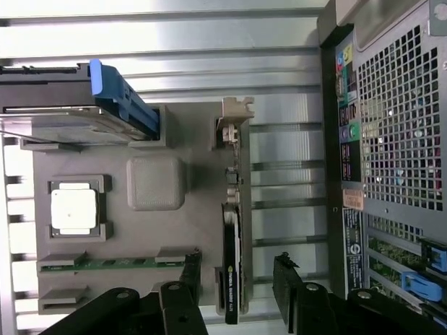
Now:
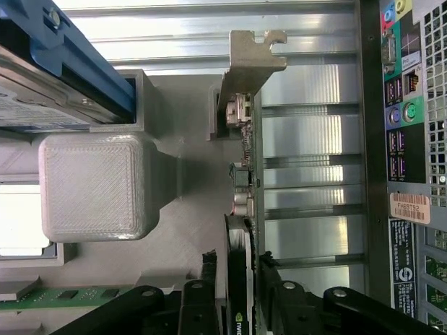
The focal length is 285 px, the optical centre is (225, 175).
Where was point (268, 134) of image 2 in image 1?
[254, 145]
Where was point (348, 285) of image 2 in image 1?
[314, 258]
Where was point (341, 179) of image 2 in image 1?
[309, 179]
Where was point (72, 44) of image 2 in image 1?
[133, 102]
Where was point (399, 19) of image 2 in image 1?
[346, 65]
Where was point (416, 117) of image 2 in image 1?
[356, 135]
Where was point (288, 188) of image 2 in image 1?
[269, 186]
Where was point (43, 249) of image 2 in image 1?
[91, 229]
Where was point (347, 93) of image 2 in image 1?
[313, 115]
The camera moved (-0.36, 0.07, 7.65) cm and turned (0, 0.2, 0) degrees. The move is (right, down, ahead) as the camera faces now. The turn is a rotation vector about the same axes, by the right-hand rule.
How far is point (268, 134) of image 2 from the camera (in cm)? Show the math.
Same point in image 1: (254, 145)
Lens distortion: small
Without the rotation = (254, 145) rotated by (0, -0.2, 0) degrees = (253, 145)
Disparity in x = 253 - 268 = -15 px
Pixels from centre = 253 - 225 = 28 px
Depth = (focal length * move right - pixels from centre * move ahead) / disparity = (285 * (-0.36) - 28 * 7.65) / (-15) = (-102.6 - 214.2) / (-15) = -316.8 / (-15) = 21.1 cm
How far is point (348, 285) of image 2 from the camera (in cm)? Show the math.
Same point in image 1: (314, 258)
Lens distortion: small
Without the rotation = (314, 258) rotated by (0, -0.2, 0) degrees = (313, 258)
Disparity in x = 313 - 348 = -35 px
Pixels from centre = 313 - 225 = 88 px
Depth = (focal length * move right - pixels from centre * move ahead) / disparity = (285 * (-0.36) - 88 * 7.65) / (-35) = (-102.6 - 673.2) / (-35) = -775.8 / (-35) = 22.2 cm
